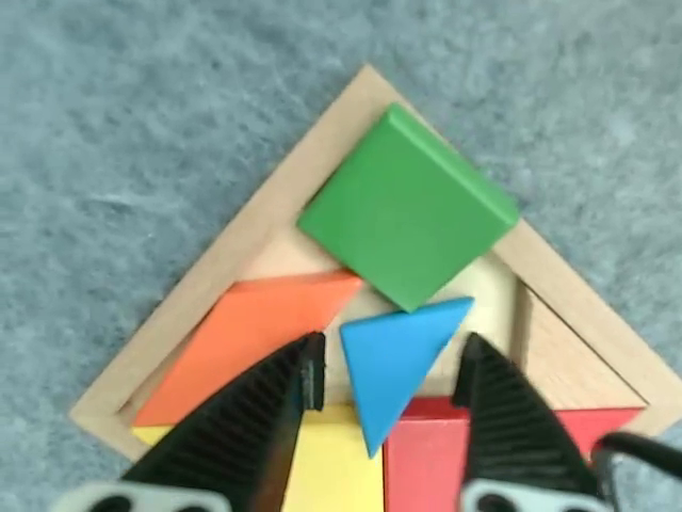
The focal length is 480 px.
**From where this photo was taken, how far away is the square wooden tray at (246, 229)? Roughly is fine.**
112 mm.

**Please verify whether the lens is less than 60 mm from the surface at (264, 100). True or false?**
False.

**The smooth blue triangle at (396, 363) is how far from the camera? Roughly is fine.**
122 mm.

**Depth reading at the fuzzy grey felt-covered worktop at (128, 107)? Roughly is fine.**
109 mm.

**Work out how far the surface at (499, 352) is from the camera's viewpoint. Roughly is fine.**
111 mm.

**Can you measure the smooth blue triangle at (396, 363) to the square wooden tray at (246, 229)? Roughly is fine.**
50 mm.

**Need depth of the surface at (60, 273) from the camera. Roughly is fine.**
124 mm.

